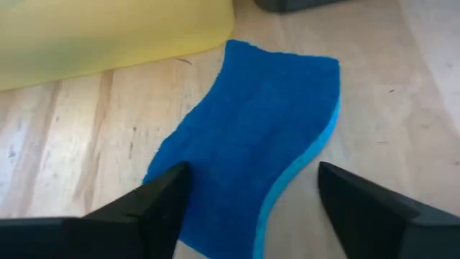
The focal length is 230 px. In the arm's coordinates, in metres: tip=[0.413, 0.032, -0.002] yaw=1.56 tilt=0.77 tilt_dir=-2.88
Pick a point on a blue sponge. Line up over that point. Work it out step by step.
Blue sponge: pixel (244, 137)
Where the gripper would land: (253, 170)
Error right in the image ≈ -0.001 m
Error up in the image ≈ 0.010 m
Image right, in the arm's axes = (cos(yaw), sin(yaw)) = (cos(1.56), sin(1.56)) = (0.011, 1.000)
Image up, in the arm's axes = (-sin(yaw), cos(yaw)) = (-1.000, 0.011)
Move = error right · image right + error up · image up = -0.001 · (0.011, 1.000) + 0.010 · (-1.000, 0.011) = (-0.010, -0.001) m
Target = tip + move = (0.413, 0.032) + (-0.010, -0.001) = (0.403, 0.031) m
Distance to move = √((-0.010)² + (-0.001)²) = 0.010 m
Lined up before moving (within 0.02 m)? 0.010 < 0.02, so yes
